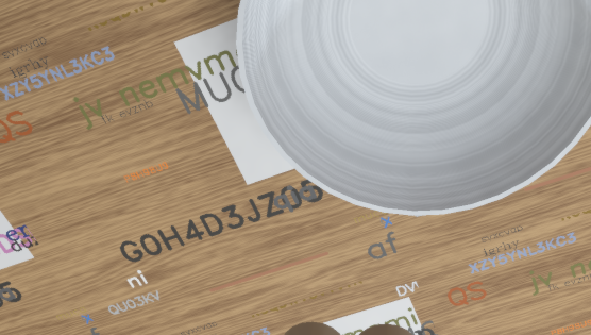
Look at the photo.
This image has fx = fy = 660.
Which one is less deep in the scene, the spot at pixel (36, 244) or the bowl near (429, 38)? Answer: the bowl near (429, 38)
Estimate the real-world distance between the bowl near (429, 38) and the spot at pixel (116, 265). In centimeters, please. A rough figure will do. Answer: 26 cm
Of the two, the spot at pixel (116, 265) and the spot at pixel (537, 17), which is closest to the camera? Answer: the spot at pixel (537, 17)
Range to the spot at pixel (492, 65) in centimeters? A rough figure will do. Answer: 37 cm
please estimate depth for the spot at pixel (395, 10)
In centimeters, please. A rough figure will do. Answer: 37 cm
How far from the camera would you say the spot at pixel (232, 154) is in centimeters? A rough figure will do. Answer: 42 cm
Range to the spot at pixel (264, 161) in centimeters? A rough figure will do. Answer: 42 cm
